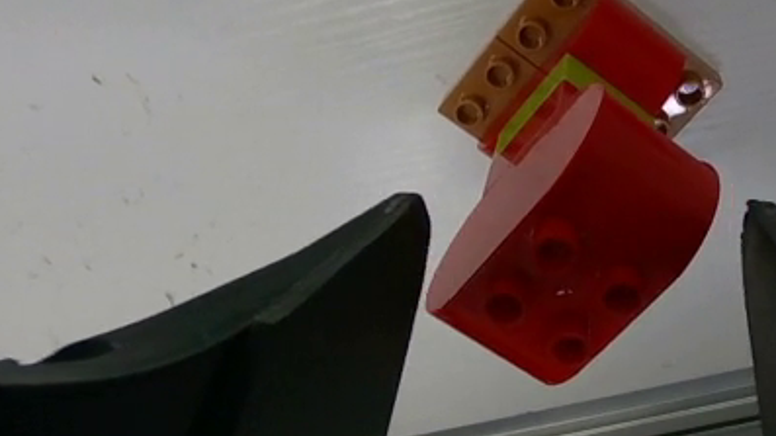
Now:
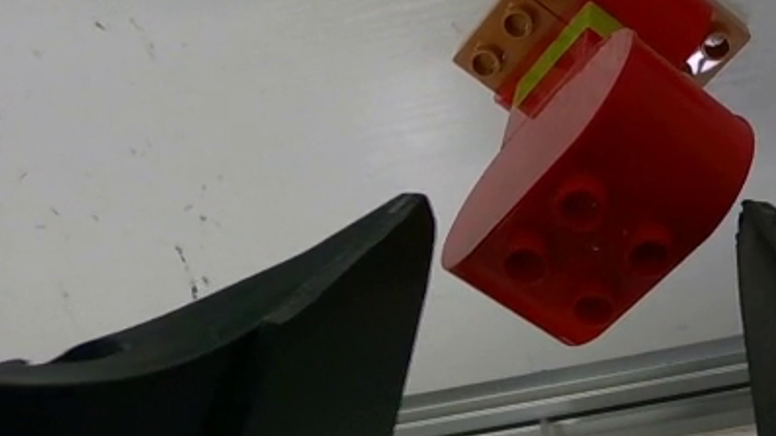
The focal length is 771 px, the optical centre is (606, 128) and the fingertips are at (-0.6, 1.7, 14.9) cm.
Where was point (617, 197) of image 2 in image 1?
[590, 242]
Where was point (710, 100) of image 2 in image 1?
[677, 149]
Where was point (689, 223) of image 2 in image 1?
[658, 266]
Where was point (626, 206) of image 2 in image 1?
[599, 250]
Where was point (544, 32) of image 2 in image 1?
[525, 82]
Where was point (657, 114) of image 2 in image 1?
[626, 163]
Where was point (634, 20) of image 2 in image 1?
[610, 70]
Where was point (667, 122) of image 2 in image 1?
[633, 171]
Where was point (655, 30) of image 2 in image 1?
[631, 79]
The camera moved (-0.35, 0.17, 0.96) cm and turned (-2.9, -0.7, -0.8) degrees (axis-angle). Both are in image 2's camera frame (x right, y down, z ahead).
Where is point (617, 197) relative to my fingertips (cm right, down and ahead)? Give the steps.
Same point in image 1: (590, 242)
Lens distortion: small
With the camera's turn undone = (590, 242) rotated by (2.9, 0.7, 0.8) degrees = (598, 202)
Disparity in x = 598 - 617 = -19 px
Pixels from centre = 598 - 606 = -8 px
Depth = (focal length · move right - pixels from centre · move ahead) / disparity = (771 · (-0.35) - (-8) · 0.96) / (-19) = (-269.85 - (-7.68)) / (-19) = -262.17 / (-19) = 13.8 cm
Right of the camera = (x - centre x) · depth / focal length = (617 - 606) · 13.8 / 771 = 0.2 cm
Down from the camera = (y - centre y) · depth / focal length = (197 - 128) · 13.8 / 771 = 1.2 cm
From the fingertips = (right, down, depth) - fingertips = (0.2, 1.2, 13.8) - (-0.6, 1.7, 14.9) = (0.8, -0.5, -1.1) cm
Between the fingers? maybe
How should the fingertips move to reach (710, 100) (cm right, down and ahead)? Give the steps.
Same point in image 1: (677, 149)
Lens distortion: small
With the camera's turn undone = (677, 149) rotated by (2.9, 0.7, 0.8) degrees = (686, 111)
Disparity in x = 686 - 710 = -24 px
Pixels from centre = 686 - 606 = 80 px
Depth = (focal length · move right - pixels from centre · move ahead) / disparity = (771 · (-0.35) - 80 · 0.96) / (-24) = (-269.85 - 76.8) / (-24) = -346.65 / (-24) = 14.4 cm
Right of the camera = (x - centre x) · depth / focal length = (710 - 606) · 14.4 / 771 = 1.9 cm
Down from the camera = (y - centre y) · depth / focal length = (100 - 128) · 14.4 / 771 = -0.5 cm
From the fingertips = (right, down, depth) - fingertips = (1.9, -0.5, 14.4) - (-0.6, 1.7, 14.9) = (2.5, -2.2, -0.5) cm
Between the fingers? maybe
